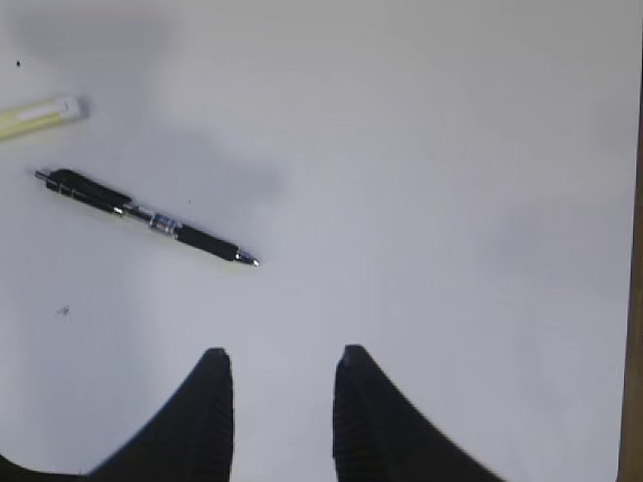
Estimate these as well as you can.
In the direction the fingers point, how far is the black pen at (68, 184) ahead of the jaws in centimeters? Reply in plain English.
That'd be 22.6 centimeters.

Is the black pen leftward or rightward of the gripper? Reply in plain English.
That's left.

